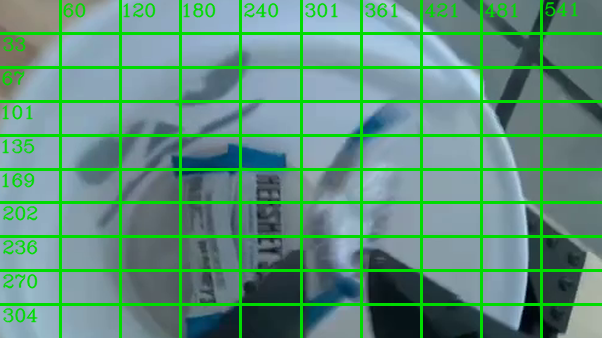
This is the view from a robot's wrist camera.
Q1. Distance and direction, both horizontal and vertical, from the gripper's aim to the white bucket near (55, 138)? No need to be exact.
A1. Left: 7 centimetres, then up: 4 centimetres.

